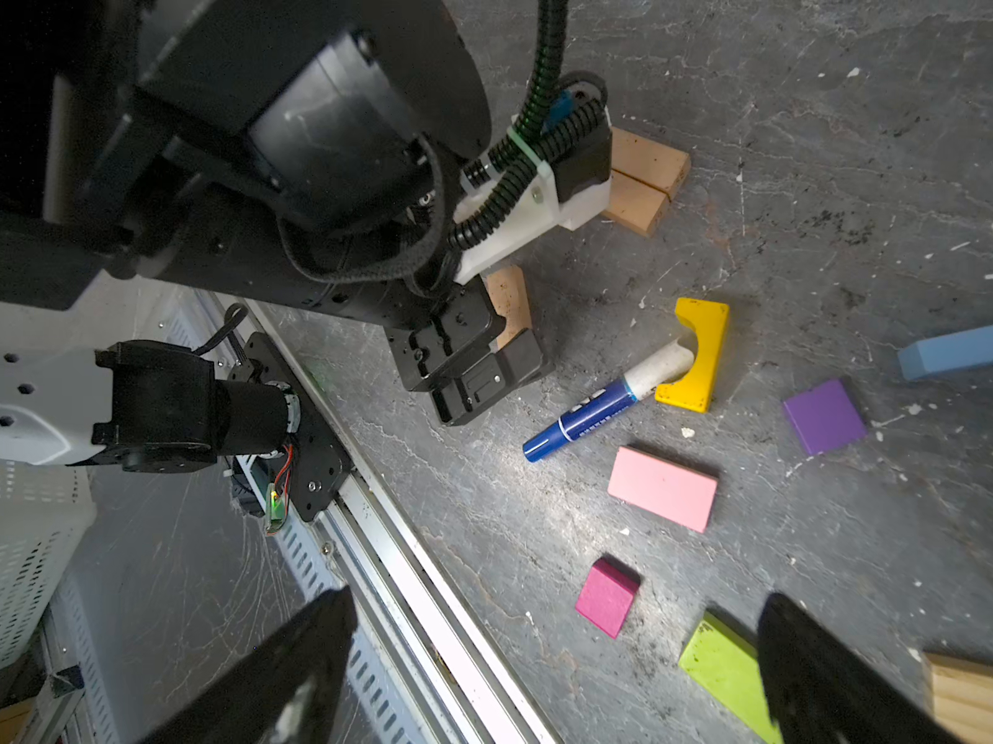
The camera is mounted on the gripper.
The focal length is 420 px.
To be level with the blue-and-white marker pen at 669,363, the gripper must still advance 16.2 cm.
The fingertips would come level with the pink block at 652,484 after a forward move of 13.2 cm.
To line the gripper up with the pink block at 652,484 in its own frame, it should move 6.0 cm right and 8.1 cm down.
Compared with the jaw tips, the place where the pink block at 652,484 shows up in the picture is higher.
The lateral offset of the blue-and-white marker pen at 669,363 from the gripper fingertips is 7.0 cm right.
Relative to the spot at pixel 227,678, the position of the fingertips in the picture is higher.
